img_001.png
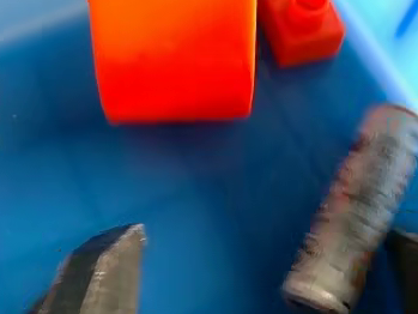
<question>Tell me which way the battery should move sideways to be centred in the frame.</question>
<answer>left</answer>
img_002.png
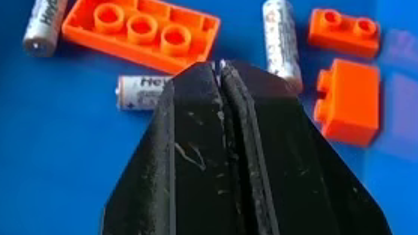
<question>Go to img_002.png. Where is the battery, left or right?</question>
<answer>left</answer>
